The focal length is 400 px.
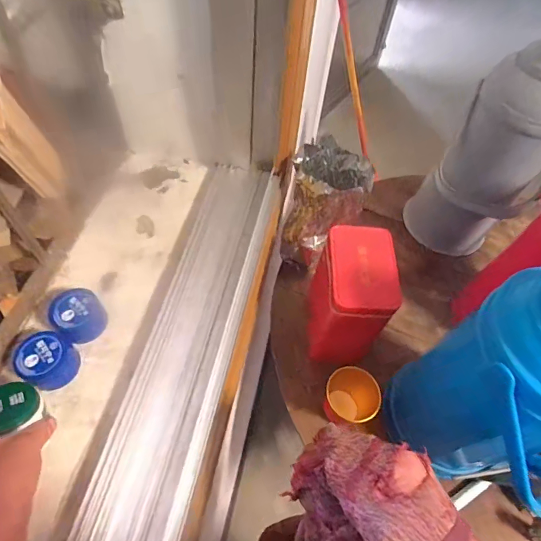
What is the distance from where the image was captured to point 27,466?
1.221 ft

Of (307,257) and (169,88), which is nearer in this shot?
(169,88)

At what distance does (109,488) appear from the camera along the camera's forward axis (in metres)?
0.414

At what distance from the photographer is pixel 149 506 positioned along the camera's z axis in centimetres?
40.9

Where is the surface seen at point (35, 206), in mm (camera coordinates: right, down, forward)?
(-332, -90, 565)

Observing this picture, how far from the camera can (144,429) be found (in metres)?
0.443

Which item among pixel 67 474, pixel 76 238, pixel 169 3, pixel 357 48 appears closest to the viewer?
pixel 67 474

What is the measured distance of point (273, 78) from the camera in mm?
527

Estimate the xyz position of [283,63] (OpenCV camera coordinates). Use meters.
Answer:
(0.016, -0.263, 0.510)

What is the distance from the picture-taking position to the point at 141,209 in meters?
0.645

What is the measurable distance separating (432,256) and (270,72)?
1.671ft

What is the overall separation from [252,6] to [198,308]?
1.194 ft

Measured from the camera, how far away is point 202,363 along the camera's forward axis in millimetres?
485

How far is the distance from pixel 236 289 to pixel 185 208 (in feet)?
0.640

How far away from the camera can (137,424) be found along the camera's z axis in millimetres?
446

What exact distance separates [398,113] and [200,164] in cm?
199.8

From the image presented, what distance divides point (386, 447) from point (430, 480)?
0.040 metres

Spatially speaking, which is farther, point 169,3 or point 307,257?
point 307,257

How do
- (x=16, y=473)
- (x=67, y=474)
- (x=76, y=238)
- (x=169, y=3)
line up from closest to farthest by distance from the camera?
(x=16, y=473)
(x=67, y=474)
(x=169, y=3)
(x=76, y=238)

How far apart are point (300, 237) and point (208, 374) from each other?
1.086ft

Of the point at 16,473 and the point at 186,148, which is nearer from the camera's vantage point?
the point at 16,473

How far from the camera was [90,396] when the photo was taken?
0.501 metres

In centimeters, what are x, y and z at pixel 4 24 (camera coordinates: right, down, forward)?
(-27.8, -25.6, 41.8)
